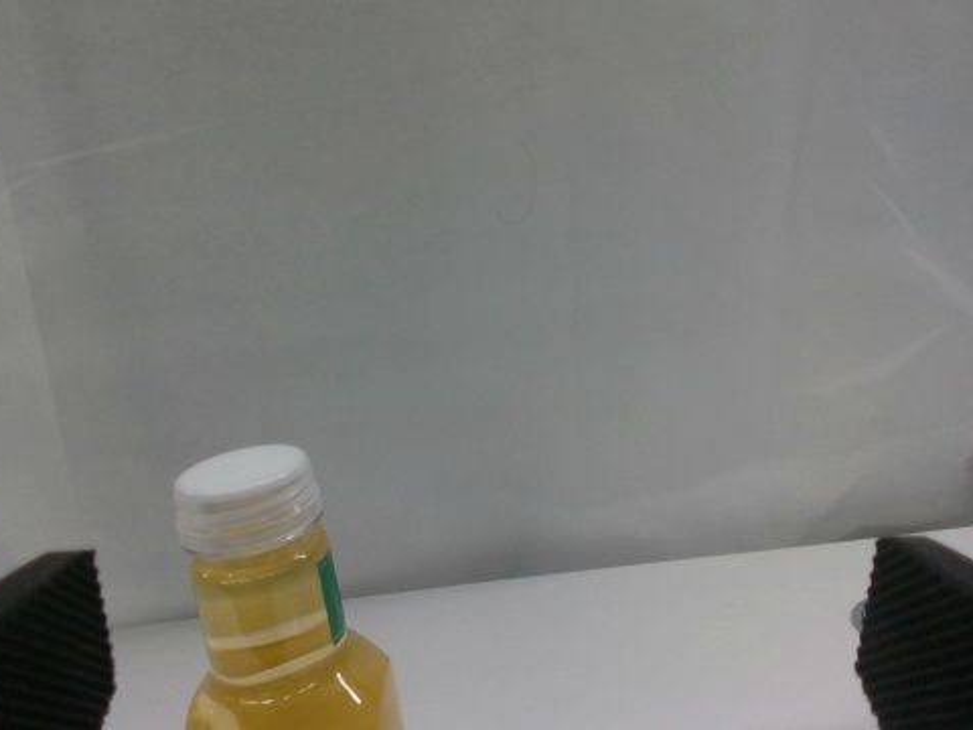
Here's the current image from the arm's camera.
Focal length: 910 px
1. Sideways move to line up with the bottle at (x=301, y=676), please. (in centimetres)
In the left-right direction, the bottle at (x=301, y=676) is displaced from the claw by 4.7 centimetres left.
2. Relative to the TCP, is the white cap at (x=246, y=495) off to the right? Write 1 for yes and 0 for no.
0
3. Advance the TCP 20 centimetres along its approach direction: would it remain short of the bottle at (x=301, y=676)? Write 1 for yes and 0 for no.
0
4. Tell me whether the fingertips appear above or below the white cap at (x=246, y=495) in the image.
In the image, the fingertips are below the white cap at (x=246, y=495).
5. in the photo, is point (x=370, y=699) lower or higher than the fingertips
Point (x=370, y=699) is lower in the photo.
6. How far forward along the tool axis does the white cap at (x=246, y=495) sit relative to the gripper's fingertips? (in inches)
Counting only the direction the gripper points, the white cap at (x=246, y=495) is ahead of the jaw tips by 4.4 inches.
